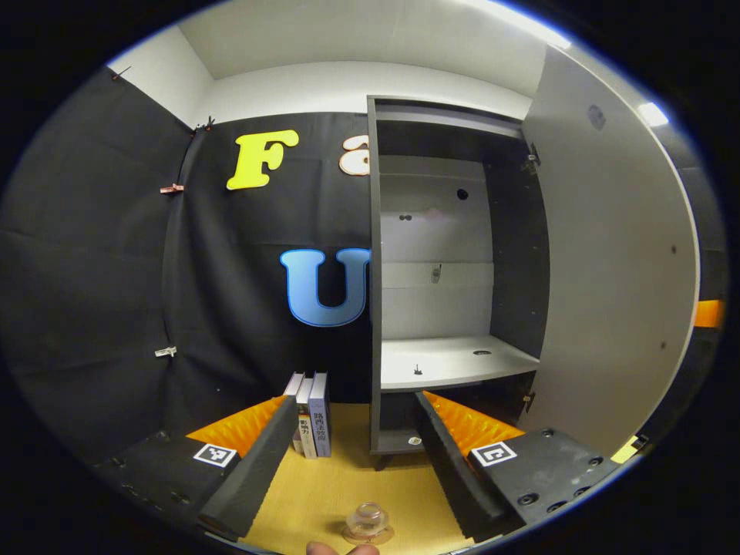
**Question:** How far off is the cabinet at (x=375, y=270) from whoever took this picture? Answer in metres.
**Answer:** 0.383 metres

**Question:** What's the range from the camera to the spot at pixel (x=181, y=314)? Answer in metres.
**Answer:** 0.750 metres

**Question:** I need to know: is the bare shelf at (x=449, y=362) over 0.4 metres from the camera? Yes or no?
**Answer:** Yes

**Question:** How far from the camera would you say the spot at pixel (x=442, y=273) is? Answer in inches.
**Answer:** 26.3 inches

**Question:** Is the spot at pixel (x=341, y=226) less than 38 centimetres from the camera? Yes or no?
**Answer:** No

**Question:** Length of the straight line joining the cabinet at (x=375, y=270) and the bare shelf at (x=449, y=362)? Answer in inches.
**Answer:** 11.4 inches

